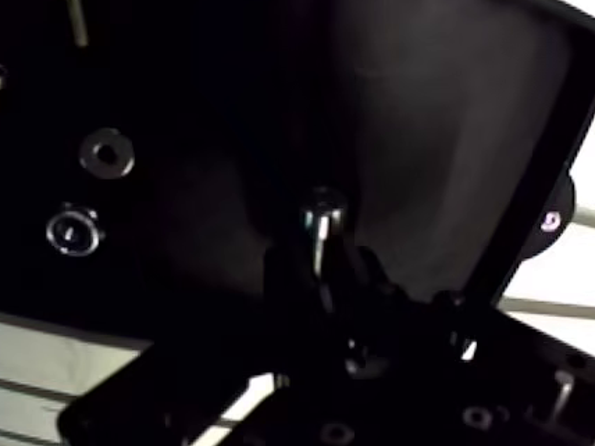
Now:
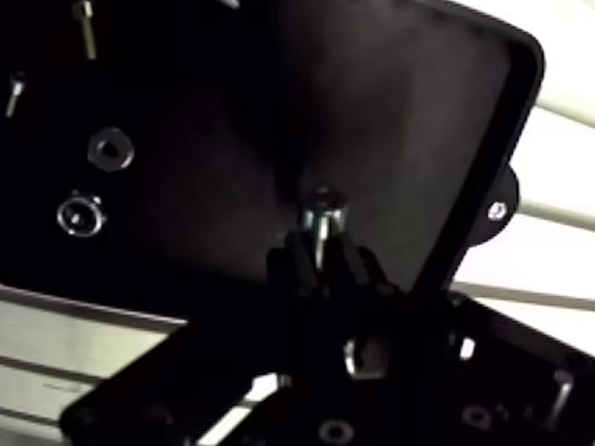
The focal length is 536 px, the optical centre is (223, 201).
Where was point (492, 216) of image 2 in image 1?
[546, 227]
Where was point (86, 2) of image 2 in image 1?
out of view
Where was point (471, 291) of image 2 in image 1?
[513, 305]
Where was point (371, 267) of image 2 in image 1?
on the gripper
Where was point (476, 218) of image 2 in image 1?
[531, 231]
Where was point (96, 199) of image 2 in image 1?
[92, 213]
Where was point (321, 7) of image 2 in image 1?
out of view
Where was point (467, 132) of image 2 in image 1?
[524, 133]
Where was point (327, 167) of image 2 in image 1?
[364, 173]
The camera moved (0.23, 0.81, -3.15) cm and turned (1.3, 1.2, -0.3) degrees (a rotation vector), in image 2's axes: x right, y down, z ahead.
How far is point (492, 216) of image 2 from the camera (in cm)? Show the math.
In image 1: (546, 227)
Lens distortion: too large to triangulate
Estimated depth ≈ 20.7 cm
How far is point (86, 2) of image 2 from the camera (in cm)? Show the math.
In image 1: out of view, so can't triangulate
Estimated depth ≈ 16.4 cm
